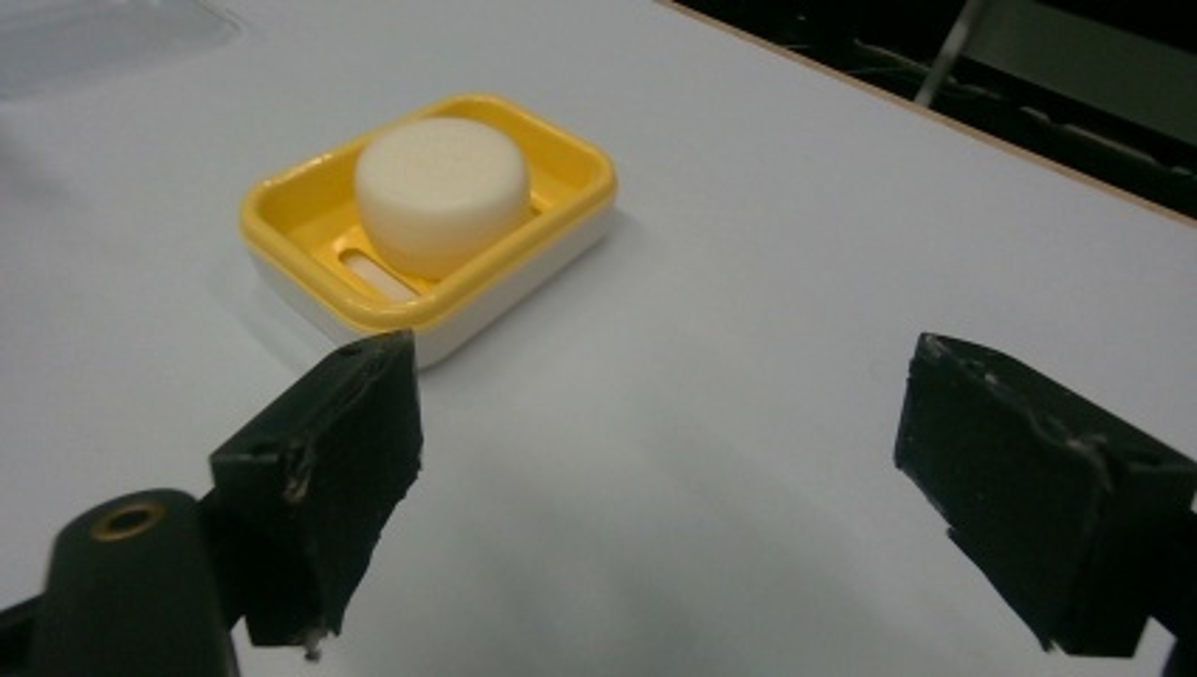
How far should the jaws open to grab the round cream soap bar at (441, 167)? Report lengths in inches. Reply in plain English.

The physical width of the round cream soap bar at (441, 167) comes out to 2.5 inches.

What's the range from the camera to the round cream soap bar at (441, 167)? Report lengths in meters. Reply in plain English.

Seen from the camera, the round cream soap bar at (441, 167) lies at a depth of 0.225 meters.

